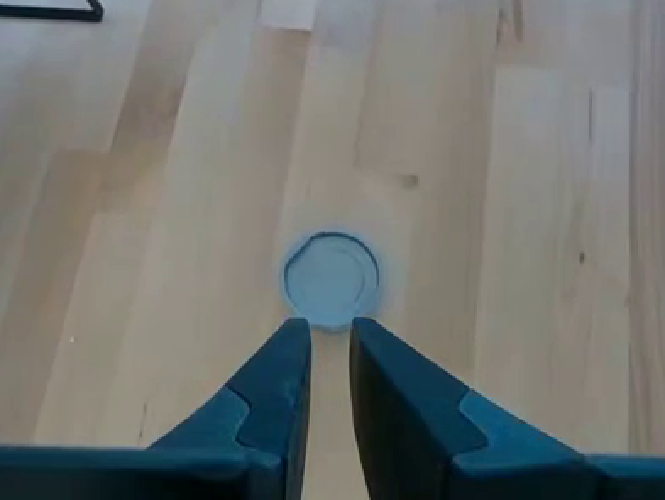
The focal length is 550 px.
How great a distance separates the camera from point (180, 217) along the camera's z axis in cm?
39.5

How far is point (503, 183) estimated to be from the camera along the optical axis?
39.6 cm

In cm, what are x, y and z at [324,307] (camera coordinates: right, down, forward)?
(-0.6, 3.7, 35.3)

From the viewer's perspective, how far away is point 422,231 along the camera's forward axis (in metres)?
0.388

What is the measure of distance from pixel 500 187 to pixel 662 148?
0.376 feet

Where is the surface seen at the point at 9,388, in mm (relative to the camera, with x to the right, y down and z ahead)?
(-228, 98, 363)

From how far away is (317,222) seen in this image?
39.1 centimetres

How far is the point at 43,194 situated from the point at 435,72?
0.316m

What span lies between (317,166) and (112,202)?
15.7 cm

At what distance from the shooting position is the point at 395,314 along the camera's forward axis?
0.373 m

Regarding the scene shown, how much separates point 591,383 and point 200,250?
0.271 meters

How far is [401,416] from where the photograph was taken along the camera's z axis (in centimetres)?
7.4

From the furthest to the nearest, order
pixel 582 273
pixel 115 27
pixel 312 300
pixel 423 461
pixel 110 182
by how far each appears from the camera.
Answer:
pixel 115 27 → pixel 110 182 → pixel 582 273 → pixel 312 300 → pixel 423 461

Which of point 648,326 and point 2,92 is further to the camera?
point 2,92

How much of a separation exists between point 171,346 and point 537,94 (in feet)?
1.048

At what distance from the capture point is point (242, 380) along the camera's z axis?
75 mm

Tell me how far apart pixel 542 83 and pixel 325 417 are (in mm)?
286

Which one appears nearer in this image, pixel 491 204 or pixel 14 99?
pixel 491 204

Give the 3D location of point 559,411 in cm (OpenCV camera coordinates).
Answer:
(13.9, 9.9, 35.4)

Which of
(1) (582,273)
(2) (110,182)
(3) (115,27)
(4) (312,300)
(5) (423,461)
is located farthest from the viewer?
(3) (115,27)

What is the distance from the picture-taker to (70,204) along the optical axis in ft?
1.313

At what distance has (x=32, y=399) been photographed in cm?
36.0

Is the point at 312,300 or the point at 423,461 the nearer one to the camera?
the point at 423,461
